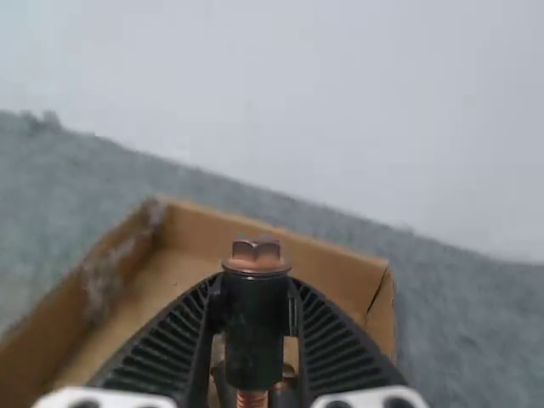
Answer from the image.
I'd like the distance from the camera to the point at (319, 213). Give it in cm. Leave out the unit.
36.0
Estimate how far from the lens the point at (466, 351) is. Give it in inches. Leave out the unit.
10.3
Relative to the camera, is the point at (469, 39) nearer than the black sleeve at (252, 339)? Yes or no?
No
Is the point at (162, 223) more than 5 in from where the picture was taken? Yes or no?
Yes
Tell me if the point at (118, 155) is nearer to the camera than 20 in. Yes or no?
Yes
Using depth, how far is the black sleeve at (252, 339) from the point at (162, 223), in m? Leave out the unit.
0.183
